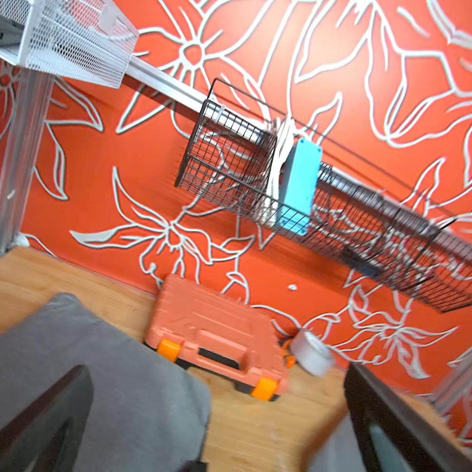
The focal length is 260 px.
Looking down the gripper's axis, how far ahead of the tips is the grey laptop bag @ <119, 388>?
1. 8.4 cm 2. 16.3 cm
2

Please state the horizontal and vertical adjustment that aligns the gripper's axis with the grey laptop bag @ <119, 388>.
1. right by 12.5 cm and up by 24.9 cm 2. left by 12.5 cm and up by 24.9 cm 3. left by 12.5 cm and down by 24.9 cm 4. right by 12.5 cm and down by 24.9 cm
3

